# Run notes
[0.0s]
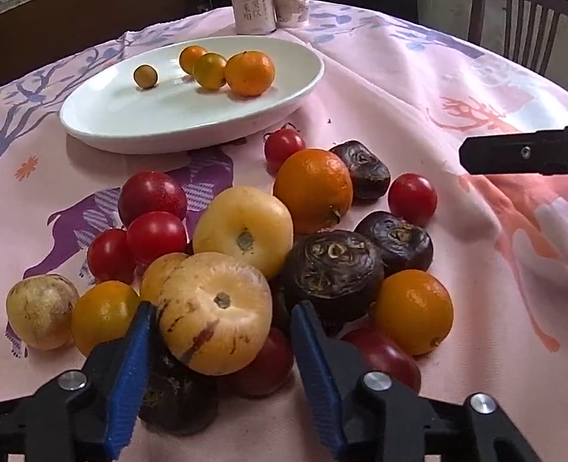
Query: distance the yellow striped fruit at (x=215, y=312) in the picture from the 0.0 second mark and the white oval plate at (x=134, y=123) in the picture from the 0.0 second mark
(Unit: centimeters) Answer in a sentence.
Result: The direct distance between the yellow striped fruit at (x=215, y=312) in the picture from the 0.0 second mark and the white oval plate at (x=134, y=123) in the picture from the 0.0 second mark works out to 26.7 cm.
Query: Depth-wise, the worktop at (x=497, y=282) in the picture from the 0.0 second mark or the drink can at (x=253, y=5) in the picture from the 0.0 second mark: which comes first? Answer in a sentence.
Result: Weighing the worktop at (x=497, y=282) in the picture from the 0.0 second mark against the drink can at (x=253, y=5) in the picture from the 0.0 second mark for camera distance, the nearer is the worktop.
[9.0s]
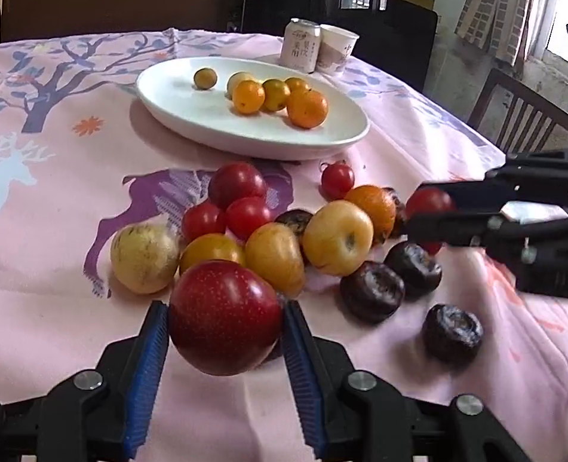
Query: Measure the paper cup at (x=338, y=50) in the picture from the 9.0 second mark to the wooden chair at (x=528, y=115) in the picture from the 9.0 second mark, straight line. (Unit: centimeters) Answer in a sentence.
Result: The distance from the paper cup at (x=338, y=50) in the picture from the 9.0 second mark to the wooden chair at (x=528, y=115) in the picture from the 9.0 second mark is 67.1 cm.
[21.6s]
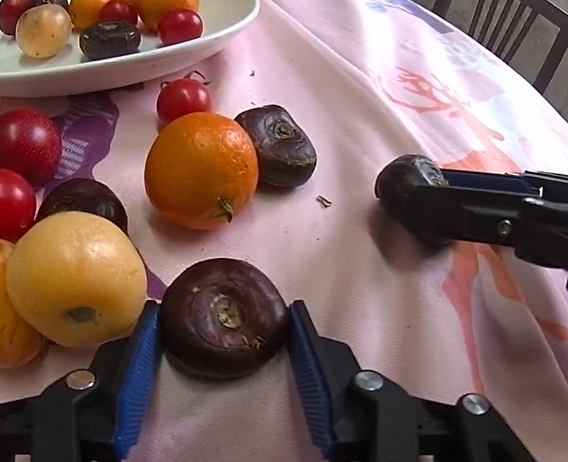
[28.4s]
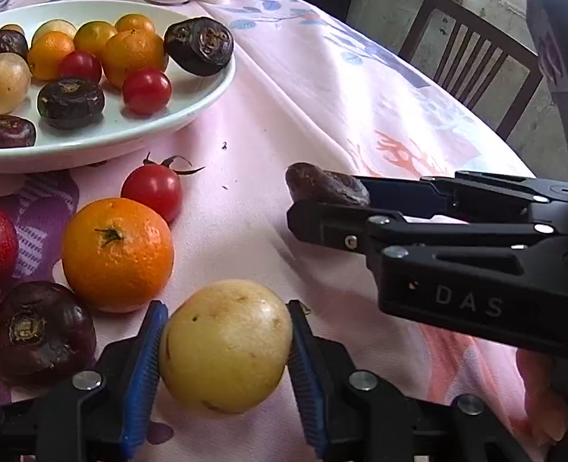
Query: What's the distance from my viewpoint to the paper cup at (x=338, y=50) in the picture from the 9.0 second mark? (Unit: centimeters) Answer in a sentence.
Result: The distance between the lens and the paper cup at (x=338, y=50) in the picture from the 9.0 second mark is 59.7 cm.
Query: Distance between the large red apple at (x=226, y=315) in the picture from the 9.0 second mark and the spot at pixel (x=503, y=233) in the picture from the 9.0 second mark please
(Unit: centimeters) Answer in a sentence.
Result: Going straight from the large red apple at (x=226, y=315) in the picture from the 9.0 second mark to the spot at pixel (x=503, y=233) in the picture from the 9.0 second mark covers 12.2 cm.
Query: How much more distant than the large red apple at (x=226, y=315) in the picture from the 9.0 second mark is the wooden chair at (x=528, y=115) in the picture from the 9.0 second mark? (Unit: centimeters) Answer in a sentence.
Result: Subtracting the depth of the large red apple at (x=226, y=315) in the picture from the 9.0 second mark from that of the wooden chair at (x=528, y=115) in the picture from the 9.0 second mark gives 75.1 cm.
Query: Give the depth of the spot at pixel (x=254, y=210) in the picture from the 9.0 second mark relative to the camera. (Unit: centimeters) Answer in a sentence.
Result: The spot at pixel (x=254, y=210) in the picture from the 9.0 second mark has a depth from the camera of 22.8 cm.
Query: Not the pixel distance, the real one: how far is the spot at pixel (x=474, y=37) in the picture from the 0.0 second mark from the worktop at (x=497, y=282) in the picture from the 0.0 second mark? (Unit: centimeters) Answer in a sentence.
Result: From the spot at pixel (x=474, y=37) in the picture from the 0.0 second mark to the worktop at (x=497, y=282) in the picture from the 0.0 second mark it is 95.0 cm.
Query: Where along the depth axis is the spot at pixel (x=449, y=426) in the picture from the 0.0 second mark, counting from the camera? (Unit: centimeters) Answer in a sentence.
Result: The range from the camera to the spot at pixel (x=449, y=426) in the picture from the 0.0 second mark is 7.0 cm.
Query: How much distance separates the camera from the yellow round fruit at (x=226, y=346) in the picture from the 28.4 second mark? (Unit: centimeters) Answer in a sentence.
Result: The yellow round fruit at (x=226, y=346) in the picture from the 28.4 second mark lies at roughly 8.8 cm from the camera.
